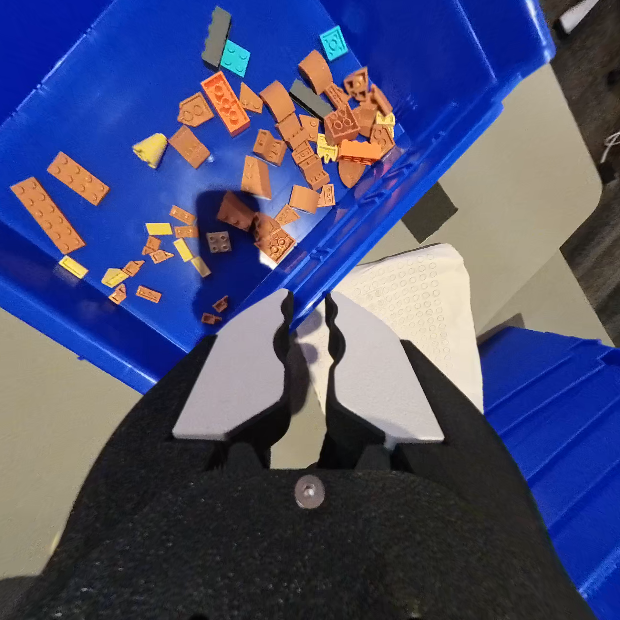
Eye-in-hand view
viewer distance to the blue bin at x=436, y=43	6 inches.
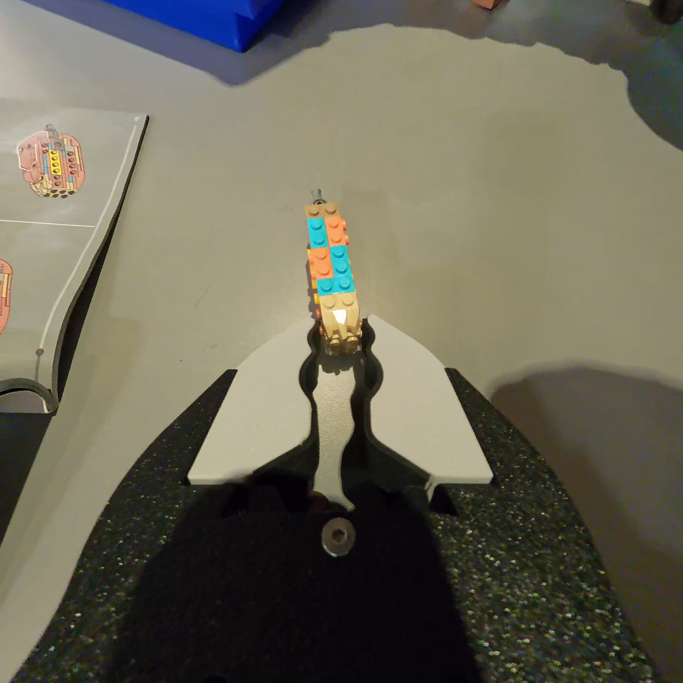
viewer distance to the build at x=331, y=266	5 inches.
